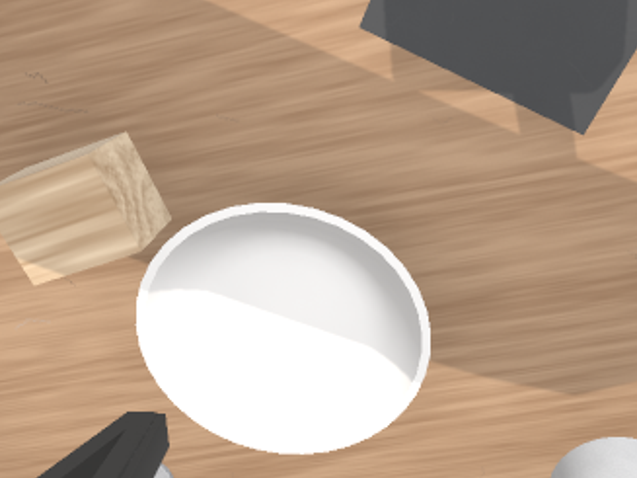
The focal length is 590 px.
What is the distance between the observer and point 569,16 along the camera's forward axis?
0.156 meters

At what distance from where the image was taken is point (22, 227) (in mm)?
189

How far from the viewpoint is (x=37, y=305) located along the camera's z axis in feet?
0.765

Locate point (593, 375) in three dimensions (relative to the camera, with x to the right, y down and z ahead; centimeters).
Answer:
(10.1, 5.0, 21.3)

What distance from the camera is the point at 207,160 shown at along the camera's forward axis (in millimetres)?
199

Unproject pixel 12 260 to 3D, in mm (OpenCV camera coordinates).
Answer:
(-109, 7, 226)

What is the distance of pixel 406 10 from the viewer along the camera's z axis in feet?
0.533

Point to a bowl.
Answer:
[283, 328]

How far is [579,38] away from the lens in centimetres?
15.8

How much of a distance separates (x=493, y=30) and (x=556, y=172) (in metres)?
0.051

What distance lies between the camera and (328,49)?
0.582ft

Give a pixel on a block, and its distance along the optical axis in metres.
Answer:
(76, 209), 0.184 metres

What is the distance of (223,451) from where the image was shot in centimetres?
25.2
